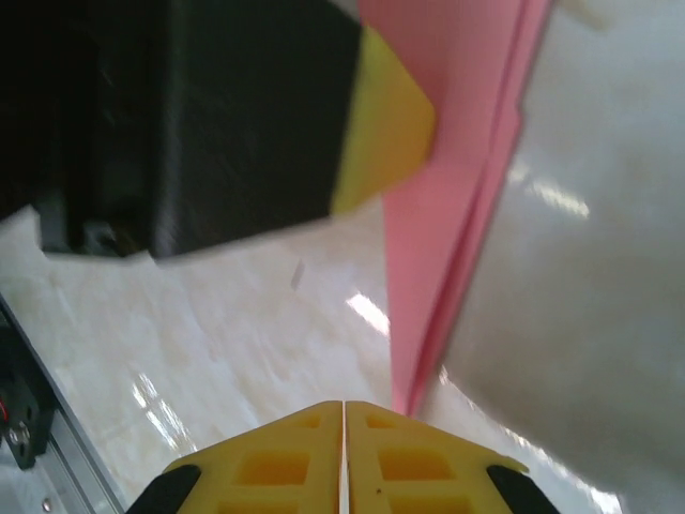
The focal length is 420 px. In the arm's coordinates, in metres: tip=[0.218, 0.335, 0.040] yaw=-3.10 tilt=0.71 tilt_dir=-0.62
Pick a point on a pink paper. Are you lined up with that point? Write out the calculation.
Pink paper: pixel (455, 45)
Where the gripper would land, going straight down: (407, 382)
Gap right in the picture ≈ 0.015 m
Gap up in the picture ≈ 0.088 m
Picture right, in the arm's axes = (cos(yaw), sin(yaw)) = (cos(-3.10), sin(-3.10)) = (-0.999, -0.042)
Picture up, in the arm's axes = (-sin(yaw), cos(yaw)) = (0.042, -0.999)
Move = gap right × picture right + gap up × picture up = 0.015 × (-0.999, -0.042) + 0.088 × (0.042, -0.999) = (-0.011, -0.089) m
New position = tip + move = (0.218, 0.335) + (-0.011, -0.089) = (0.207, 0.246) m
Length of the move = √((-0.011)² + (-0.089)²) = 0.090 m
Lined up (within 0.02 m)? 0.090 ≥ 0.02, so no
